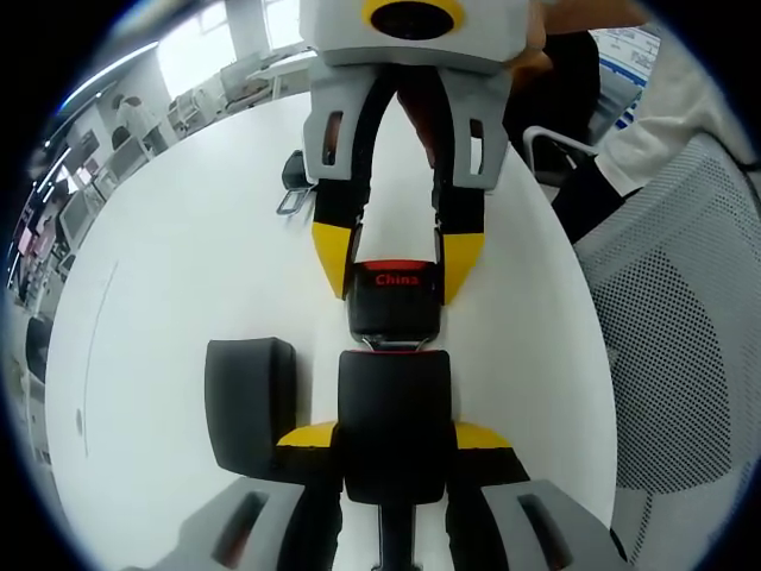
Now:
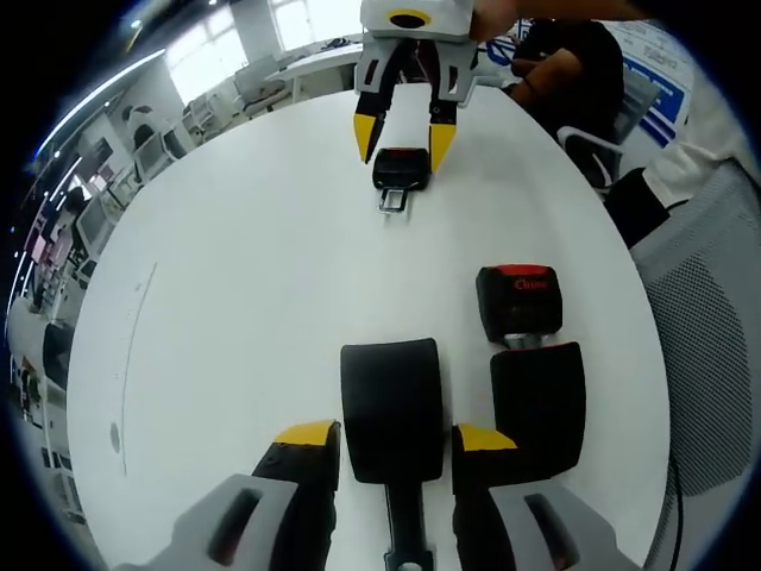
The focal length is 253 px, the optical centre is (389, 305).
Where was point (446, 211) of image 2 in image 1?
hidden
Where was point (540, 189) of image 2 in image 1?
hidden
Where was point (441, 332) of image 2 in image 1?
[303, 336]
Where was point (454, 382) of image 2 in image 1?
[308, 387]
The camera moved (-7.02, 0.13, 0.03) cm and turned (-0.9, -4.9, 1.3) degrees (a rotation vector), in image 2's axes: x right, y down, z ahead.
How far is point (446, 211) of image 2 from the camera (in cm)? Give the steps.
Same point in image 1: hidden, so can't triangulate
Estimated depth ≈ 19.0 cm
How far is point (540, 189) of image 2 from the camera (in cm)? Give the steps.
Same point in image 1: hidden, so can't triangulate
Estimated depth ≈ 19.6 cm
